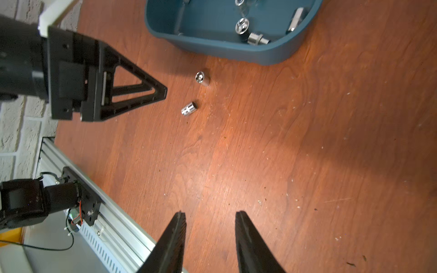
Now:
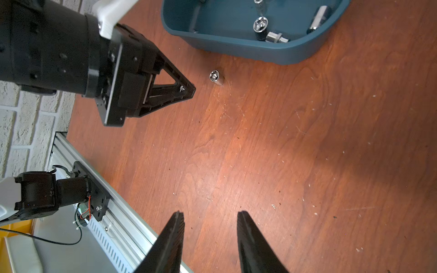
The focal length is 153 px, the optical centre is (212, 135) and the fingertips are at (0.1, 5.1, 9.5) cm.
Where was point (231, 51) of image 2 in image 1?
[215, 53]
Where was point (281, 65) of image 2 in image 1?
[263, 65]
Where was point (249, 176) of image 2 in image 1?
[236, 174]
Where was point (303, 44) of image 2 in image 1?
[281, 45]
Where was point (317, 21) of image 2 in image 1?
[295, 22]
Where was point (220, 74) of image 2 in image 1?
[205, 75]
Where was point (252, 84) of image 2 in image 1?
[236, 84]
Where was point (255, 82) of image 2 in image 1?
[240, 82]
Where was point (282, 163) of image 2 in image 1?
[267, 160]
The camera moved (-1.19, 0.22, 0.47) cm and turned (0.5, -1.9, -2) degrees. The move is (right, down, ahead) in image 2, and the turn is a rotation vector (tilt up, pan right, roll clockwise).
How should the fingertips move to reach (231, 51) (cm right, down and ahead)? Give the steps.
Same point in image 1: (215, 53)
Lens distortion: small
Without the rotation = (215, 53) rotated by (-0.5, 1.9, 2) degrees = (223, 55)
Parallax in x = 223 - 231 = -8 px, too small to triangulate
Depth by eye ≈ 21.6 cm
Right of the camera ≈ 2.6 cm
Down from the camera ≈ -11.0 cm
From the fingertips = (right, down, depth) - fingertips = (2.6, -11.0, 21.6) - (0.1, 5.1, 9.5) = (2.5, -16.1, 12.1) cm
If I closed now, would that point be between the fingertips? no
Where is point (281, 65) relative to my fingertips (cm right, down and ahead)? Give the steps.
Same point in image 1: (263, 65)
Lens distortion: small
Without the rotation = (263, 65) rotated by (-0.5, 1.9, 2) degrees = (271, 68)
Parallax in x = 271 - 281 = -10 px
Pixels from centre = 271 - 212 = 59 px
Depth = (focal length · move right - pixels from centre · move ahead) / parallax = (153 · (-1.19) - 59 · 0.47) / (-10) = (-182.07 - 27.73) / (-10) = -209.8 / (-10) = 21.0 cm
Right of the camera ≈ 9.5 cm
Down from the camera ≈ -8.9 cm
From the fingertips = (right, down, depth) - fingertips = (9.5, -8.9, 21.0) - (0.1, 5.1, 9.5) = (9.4, -14.0, 11.5) cm
If I closed now, would that point be between the fingertips? no
